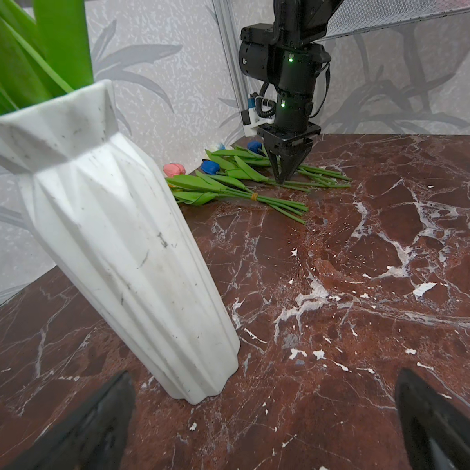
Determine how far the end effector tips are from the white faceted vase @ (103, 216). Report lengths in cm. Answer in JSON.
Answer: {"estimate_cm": 11.6}
